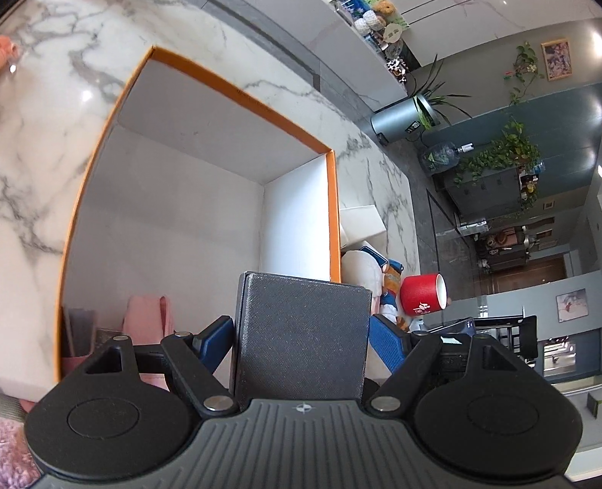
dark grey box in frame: yes
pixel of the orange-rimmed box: (331, 211)
